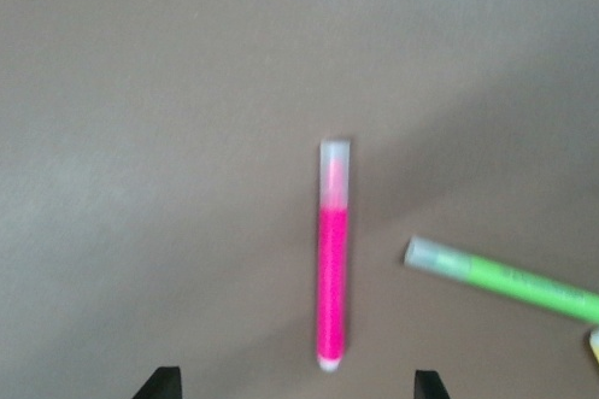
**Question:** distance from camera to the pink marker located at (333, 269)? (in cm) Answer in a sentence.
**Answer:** The distance from the camera to the pink marker located at (333, 269) is 26.2cm.

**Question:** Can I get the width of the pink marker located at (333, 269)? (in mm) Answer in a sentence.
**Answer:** The breadth of the pink marker located at (333, 269) is about 17mm.

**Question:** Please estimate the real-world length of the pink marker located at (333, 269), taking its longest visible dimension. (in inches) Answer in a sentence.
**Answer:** The true length of the pink marker located at (333, 269), not its pixel size, is 5.3in.

